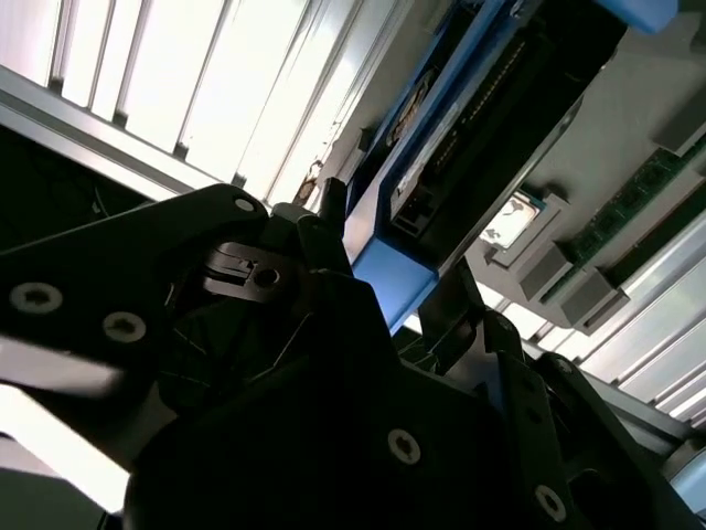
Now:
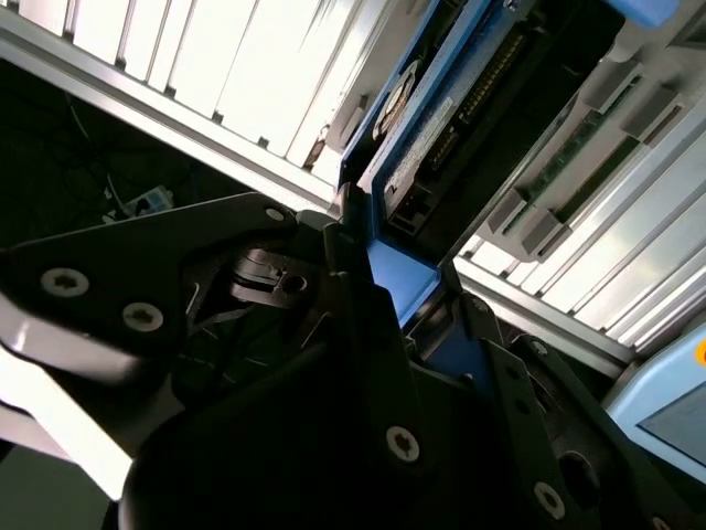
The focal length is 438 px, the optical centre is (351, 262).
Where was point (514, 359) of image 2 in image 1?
on the gripper
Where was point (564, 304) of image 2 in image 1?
[607, 373]
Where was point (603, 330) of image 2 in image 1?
[653, 403]
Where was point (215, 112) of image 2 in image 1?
[178, 145]
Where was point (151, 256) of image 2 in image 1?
on the gripper
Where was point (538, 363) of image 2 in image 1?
on the gripper
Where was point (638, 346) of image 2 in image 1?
[694, 420]
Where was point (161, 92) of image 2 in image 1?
[110, 121]
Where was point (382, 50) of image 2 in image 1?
[388, 70]
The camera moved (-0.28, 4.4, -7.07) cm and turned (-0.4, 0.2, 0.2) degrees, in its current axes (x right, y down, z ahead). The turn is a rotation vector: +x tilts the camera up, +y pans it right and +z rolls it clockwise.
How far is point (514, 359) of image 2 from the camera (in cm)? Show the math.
Match in image 1: it moves with the camera, so can't triangulate
Depth by eye: about 10.4 cm
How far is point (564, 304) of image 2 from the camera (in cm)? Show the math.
Match in image 1: (607, 373)
Lens distortion: small
Corrected for the turn = (607, 373) rotated by (0.4, -0.2, -0.2) degrees = (605, 369)
Shift in y = 369 - 304 = 65 px
Pixels from centre = 369 - 262 = 107 px
Depth = (focal length * move down - pixels from centre * move ahead) / shift = (438 * 4.4 - 107 * (-7.07)) / 65 = (1927.2 - (-756.49)) / 65 = 2683.69 / 65 = 41.3 cm
